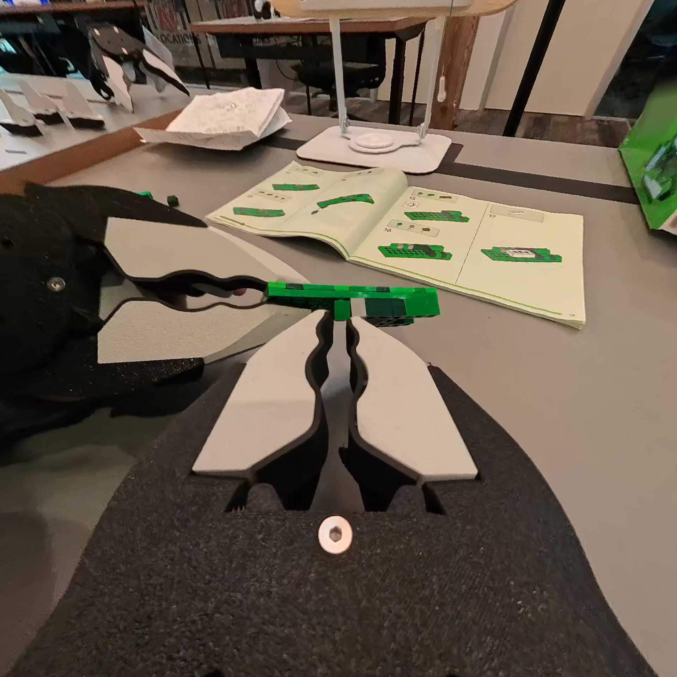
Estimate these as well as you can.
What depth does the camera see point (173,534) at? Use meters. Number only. 0.053
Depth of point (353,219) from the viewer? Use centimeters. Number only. 30.0
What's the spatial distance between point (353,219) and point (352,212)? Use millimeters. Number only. 10
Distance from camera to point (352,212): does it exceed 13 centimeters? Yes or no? Yes
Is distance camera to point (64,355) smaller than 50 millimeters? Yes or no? No
